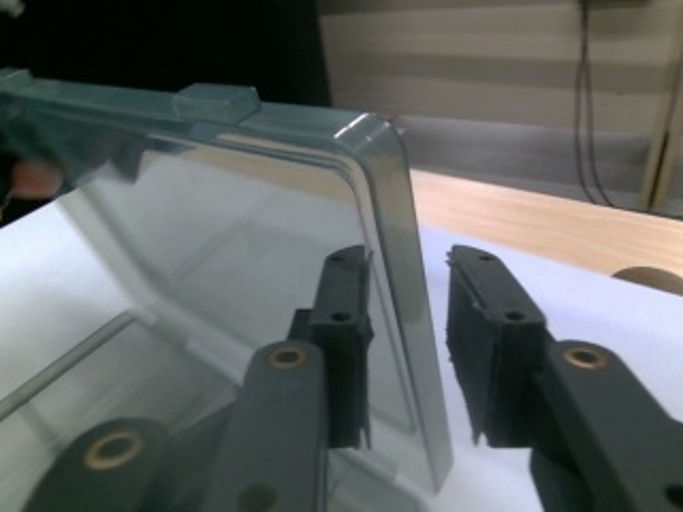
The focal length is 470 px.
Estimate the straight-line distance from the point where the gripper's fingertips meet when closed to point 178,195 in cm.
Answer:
10.8

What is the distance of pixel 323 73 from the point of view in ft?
4.189

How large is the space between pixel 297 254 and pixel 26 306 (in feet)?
1.008

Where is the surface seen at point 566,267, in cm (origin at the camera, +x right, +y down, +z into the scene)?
(13.8, 0.7, 27.5)

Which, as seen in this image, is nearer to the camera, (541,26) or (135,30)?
(135,30)

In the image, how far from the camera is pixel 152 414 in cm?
25.2

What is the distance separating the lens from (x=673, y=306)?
23.7 centimetres

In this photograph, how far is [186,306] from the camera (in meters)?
0.271

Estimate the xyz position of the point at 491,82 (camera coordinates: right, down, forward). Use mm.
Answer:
(452, -522, 1363)

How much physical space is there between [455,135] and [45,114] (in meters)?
1.761

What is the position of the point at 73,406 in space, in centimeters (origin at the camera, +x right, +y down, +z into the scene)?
(-15.2, 8.5, 27.1)

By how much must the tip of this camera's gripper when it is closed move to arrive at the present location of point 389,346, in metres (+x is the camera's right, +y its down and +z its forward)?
(-0.002, 0.019, 0.016)

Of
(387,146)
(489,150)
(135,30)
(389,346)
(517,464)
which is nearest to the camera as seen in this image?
(387,146)

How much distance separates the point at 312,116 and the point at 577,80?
4.555 ft

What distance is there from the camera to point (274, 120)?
101 mm

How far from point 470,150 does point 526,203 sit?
1.478 m

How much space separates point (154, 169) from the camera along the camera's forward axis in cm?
17.8

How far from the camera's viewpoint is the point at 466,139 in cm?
177.2

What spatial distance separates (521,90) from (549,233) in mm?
1163

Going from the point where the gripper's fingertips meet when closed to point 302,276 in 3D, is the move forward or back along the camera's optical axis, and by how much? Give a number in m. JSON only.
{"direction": "forward", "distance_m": 0.052}

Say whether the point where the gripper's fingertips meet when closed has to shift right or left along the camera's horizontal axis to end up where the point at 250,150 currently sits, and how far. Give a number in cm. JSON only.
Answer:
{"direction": "left", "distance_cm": 3.7}

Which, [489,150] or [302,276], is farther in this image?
[489,150]

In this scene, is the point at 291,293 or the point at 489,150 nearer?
the point at 291,293

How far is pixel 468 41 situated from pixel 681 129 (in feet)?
2.057

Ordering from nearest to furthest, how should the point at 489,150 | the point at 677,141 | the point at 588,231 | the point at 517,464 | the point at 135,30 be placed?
1. the point at 517,464
2. the point at 588,231
3. the point at 135,30
4. the point at 677,141
5. the point at 489,150

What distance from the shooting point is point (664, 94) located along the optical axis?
114.6cm

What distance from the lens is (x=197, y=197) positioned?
17.3 cm
